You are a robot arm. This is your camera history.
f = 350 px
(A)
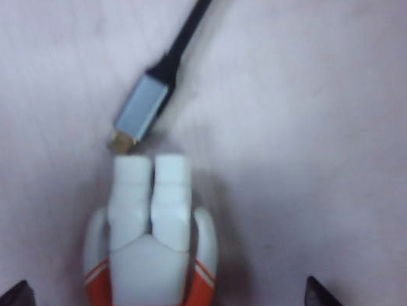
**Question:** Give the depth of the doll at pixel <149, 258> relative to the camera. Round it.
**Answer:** 10 cm

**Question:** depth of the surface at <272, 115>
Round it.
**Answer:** 12 cm

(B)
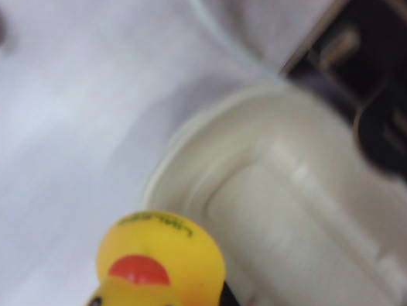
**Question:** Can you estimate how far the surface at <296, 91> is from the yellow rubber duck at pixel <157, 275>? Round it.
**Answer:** 12 cm

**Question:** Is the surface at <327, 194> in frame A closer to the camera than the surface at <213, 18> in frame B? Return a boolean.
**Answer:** true

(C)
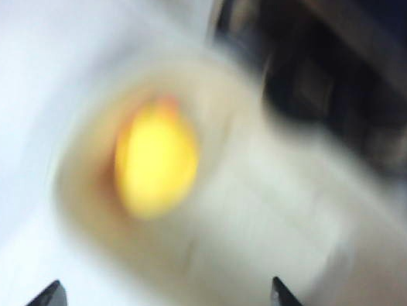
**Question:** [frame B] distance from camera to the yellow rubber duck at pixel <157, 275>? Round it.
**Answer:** 7 cm

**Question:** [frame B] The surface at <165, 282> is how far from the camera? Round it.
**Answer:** 7 cm

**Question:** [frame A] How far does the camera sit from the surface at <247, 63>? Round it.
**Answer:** 12 cm

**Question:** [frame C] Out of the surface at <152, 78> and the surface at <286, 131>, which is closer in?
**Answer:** the surface at <286, 131>

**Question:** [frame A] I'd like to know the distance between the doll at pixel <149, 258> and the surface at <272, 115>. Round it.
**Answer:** 6 cm

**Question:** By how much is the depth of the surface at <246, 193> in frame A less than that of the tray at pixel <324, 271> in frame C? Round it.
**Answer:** 10 cm

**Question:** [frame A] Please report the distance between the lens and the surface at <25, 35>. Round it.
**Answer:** 13 cm

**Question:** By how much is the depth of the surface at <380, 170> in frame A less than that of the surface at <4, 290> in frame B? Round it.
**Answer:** 9 cm

